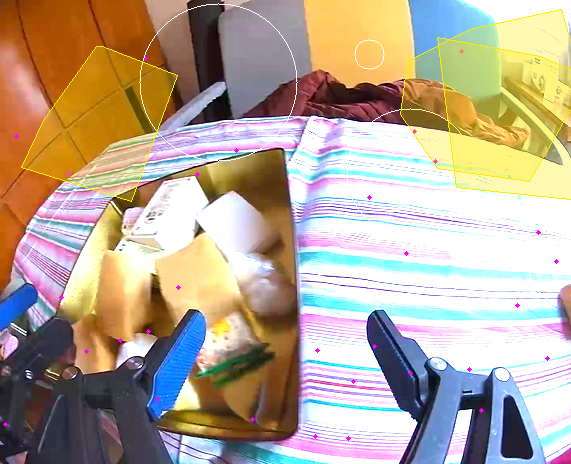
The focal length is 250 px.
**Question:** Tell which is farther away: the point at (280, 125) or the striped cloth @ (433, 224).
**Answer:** the point at (280, 125)

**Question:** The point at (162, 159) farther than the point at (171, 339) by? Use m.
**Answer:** roughly 0.385 meters

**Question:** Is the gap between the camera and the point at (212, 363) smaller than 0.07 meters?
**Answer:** no

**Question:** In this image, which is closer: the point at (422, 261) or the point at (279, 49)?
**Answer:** the point at (422, 261)

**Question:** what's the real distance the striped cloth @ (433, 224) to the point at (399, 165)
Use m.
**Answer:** roughly 0.112 meters

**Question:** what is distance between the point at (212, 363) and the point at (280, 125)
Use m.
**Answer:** roughly 0.417 meters

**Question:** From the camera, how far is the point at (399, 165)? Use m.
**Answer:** roughly 0.314 meters

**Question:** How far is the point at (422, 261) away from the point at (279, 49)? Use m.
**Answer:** roughly 0.940 meters

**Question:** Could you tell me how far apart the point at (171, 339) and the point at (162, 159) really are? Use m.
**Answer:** roughly 0.486 meters

